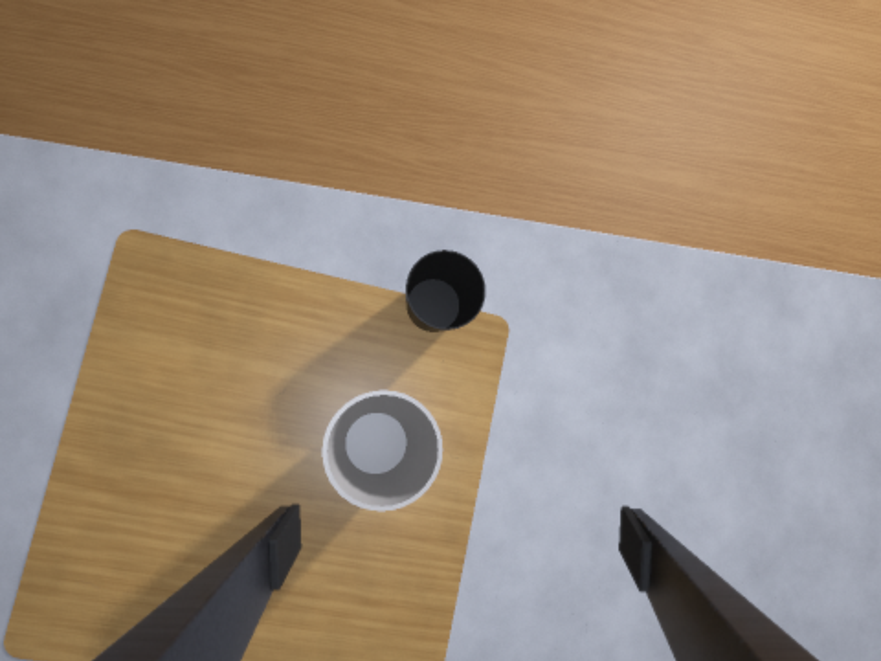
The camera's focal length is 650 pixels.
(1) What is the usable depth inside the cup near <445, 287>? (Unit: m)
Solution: about 0.07 m
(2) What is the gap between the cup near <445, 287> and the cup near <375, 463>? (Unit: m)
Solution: about 0.06 m
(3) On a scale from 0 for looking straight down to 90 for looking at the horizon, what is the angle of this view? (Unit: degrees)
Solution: about 11 degrees
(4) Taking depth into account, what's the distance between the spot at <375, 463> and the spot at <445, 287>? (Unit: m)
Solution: about 0.15 m
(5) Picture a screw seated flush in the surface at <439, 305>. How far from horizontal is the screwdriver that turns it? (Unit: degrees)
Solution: about 90 degrees
